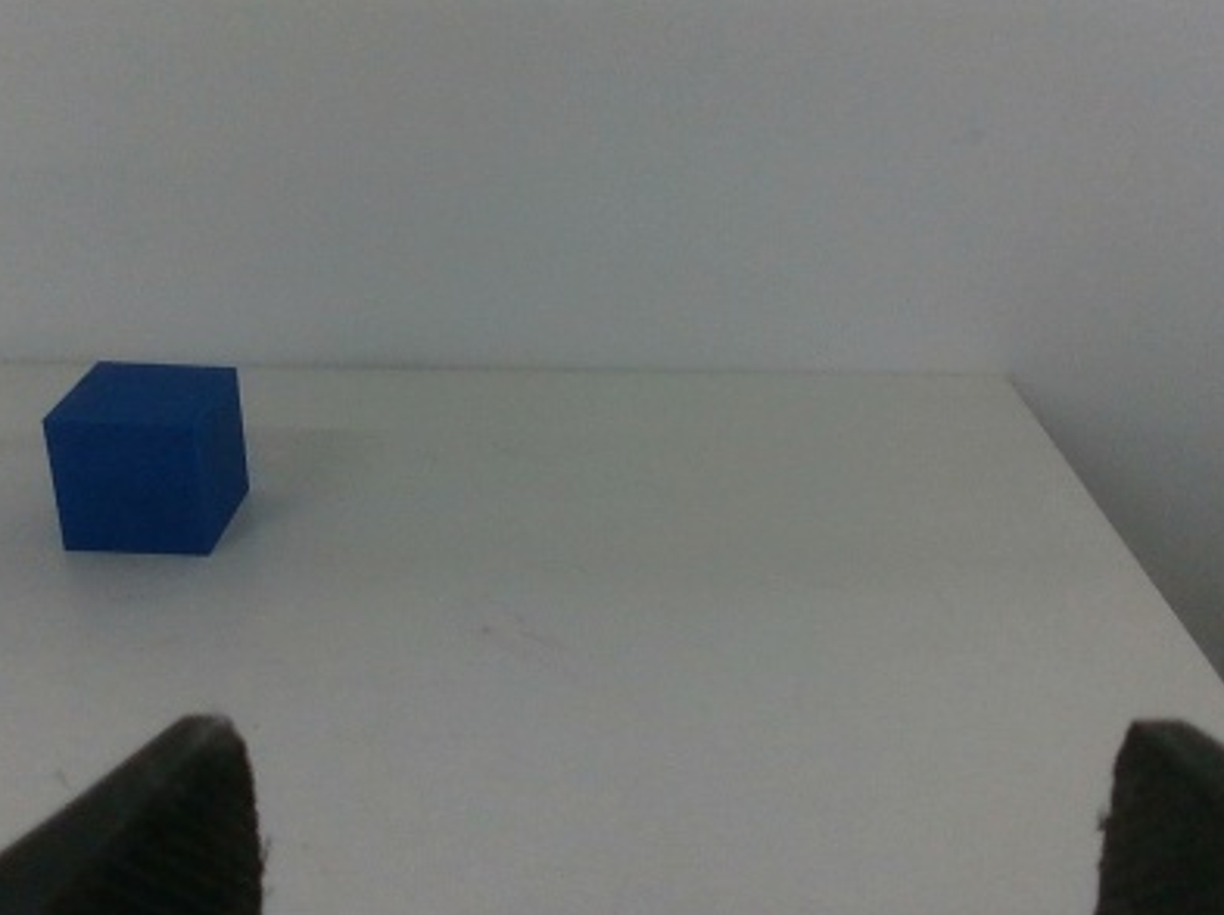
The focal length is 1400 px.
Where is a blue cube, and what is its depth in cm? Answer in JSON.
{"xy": [151, 459], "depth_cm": 48.1}
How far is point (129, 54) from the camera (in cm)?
60.1
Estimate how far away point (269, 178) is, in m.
0.625
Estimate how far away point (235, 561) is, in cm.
49.7
